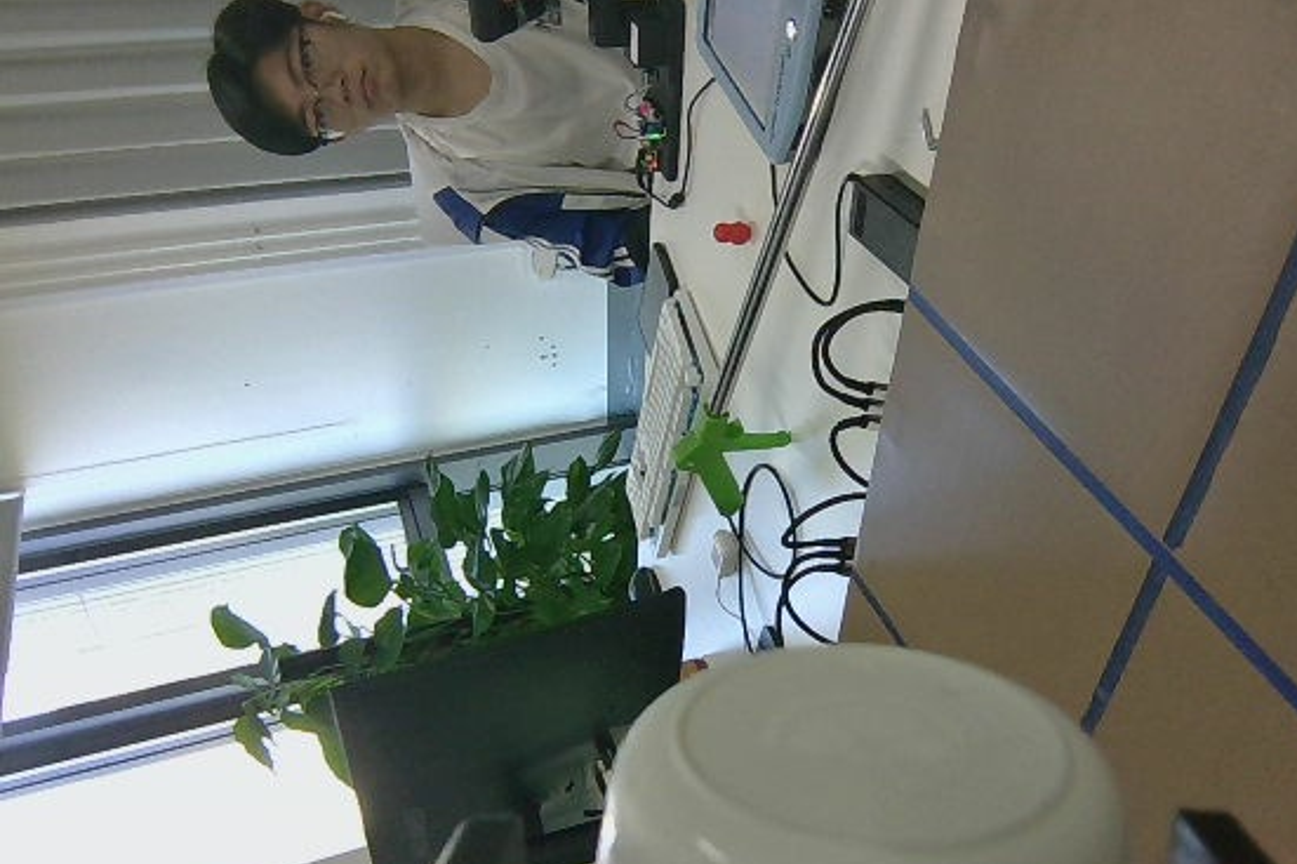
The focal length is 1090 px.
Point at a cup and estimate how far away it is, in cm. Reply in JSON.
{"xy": [846, 848], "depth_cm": 10.2}
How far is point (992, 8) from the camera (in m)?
0.54
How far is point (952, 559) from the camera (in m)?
0.68
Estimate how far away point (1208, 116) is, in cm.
42.9
